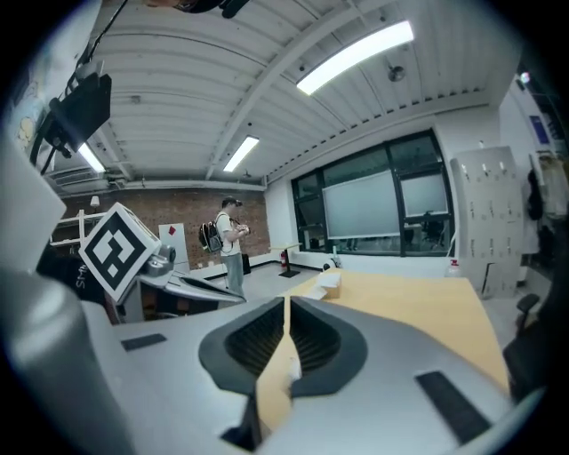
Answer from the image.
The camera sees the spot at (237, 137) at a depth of 2.02 meters.
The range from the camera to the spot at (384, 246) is 2.27 meters.
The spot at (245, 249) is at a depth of 3.87 meters.
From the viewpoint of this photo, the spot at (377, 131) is 1.73 meters away.
